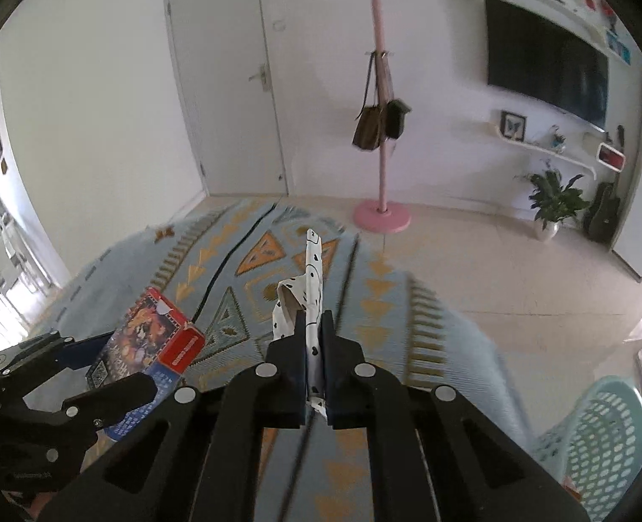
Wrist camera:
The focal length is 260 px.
**Find a door and give the pixel.**
227,88

**If you stretched a string from the spot at 327,245 straight to the pink coat stand at pixel 381,211, how long would it be? No need to be exact.**
1.4 metres.

**Say whether the spot at 379,303 sits closer to the lens than the spot at 228,119 does.**
Yes.

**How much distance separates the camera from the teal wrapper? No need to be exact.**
Not in view.

**How far do you reckon the spot at 150,91 is from the spot at 116,161? No need to be exact.**
0.6 metres.

